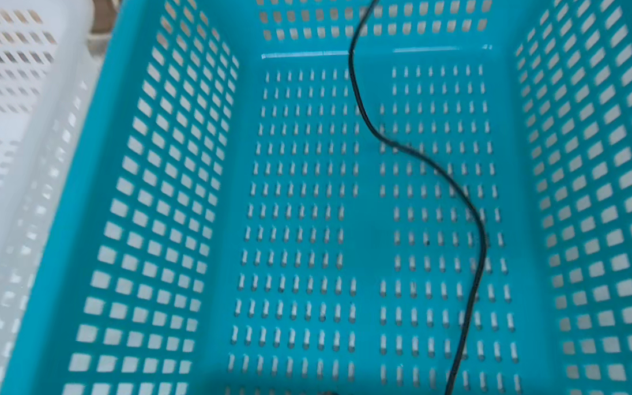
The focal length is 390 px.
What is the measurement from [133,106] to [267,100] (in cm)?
12.1

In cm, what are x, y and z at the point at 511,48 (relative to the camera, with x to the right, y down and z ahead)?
(13.7, -9.8, 27.3)

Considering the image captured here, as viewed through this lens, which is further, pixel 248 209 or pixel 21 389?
pixel 248 209

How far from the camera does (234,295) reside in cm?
24.5

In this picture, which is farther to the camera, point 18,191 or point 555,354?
point 555,354

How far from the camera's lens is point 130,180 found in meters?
0.188

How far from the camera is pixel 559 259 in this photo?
210 mm

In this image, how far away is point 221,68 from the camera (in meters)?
0.274

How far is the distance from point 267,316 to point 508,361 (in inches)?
5.47

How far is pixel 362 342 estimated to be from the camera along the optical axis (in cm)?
22.7

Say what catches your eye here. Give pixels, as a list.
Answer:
- black cable (483, 244)

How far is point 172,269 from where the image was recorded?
212 mm

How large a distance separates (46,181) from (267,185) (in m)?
0.129

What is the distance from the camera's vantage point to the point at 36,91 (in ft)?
0.940

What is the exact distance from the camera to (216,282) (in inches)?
9.73

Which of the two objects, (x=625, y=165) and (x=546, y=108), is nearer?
(x=625, y=165)

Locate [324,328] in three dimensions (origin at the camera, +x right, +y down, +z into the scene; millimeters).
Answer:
(5, 73, 232)

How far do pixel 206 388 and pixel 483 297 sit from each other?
0.169 m
